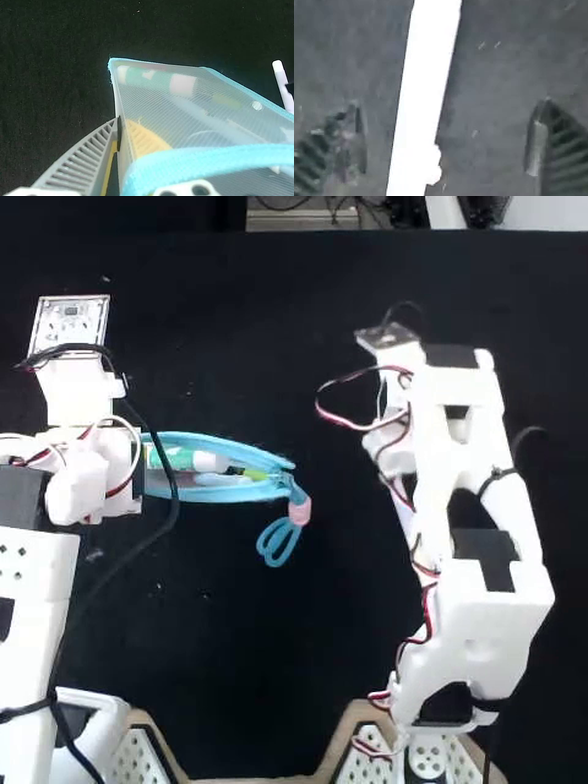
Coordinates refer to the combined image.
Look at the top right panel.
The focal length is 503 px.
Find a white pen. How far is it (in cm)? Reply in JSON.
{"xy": [421, 127], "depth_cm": 15.9}
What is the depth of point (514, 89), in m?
0.153
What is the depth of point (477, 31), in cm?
14.3
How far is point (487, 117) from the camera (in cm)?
15.9
